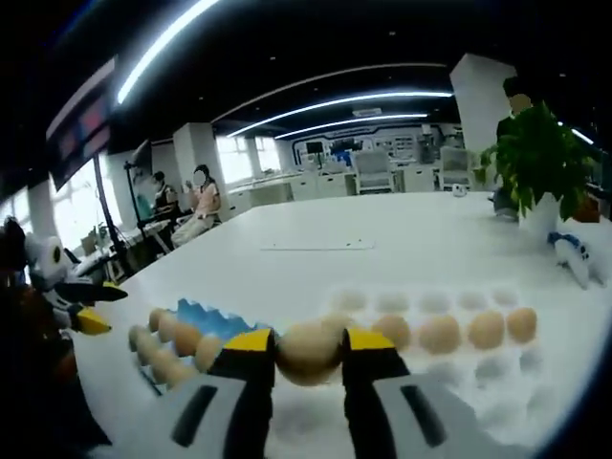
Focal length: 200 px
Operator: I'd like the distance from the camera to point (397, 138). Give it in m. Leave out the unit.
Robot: 5.39
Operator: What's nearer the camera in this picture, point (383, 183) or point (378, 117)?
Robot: point (383, 183)
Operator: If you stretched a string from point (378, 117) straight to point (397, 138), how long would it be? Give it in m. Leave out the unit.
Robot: 0.92
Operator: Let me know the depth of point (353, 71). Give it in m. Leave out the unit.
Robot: 2.71
